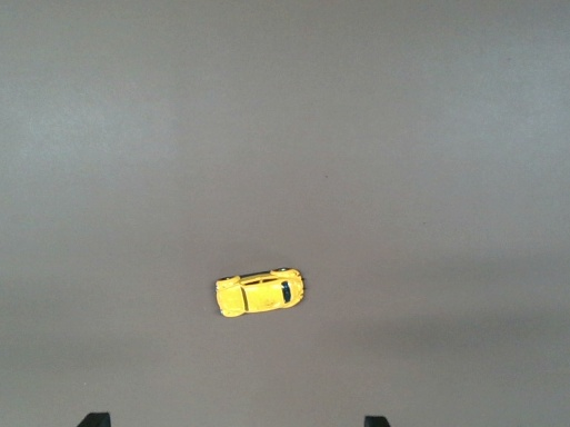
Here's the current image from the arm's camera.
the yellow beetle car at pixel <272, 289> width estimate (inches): 1.7
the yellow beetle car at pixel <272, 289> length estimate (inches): 4.1
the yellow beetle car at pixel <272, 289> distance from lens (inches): 19.5
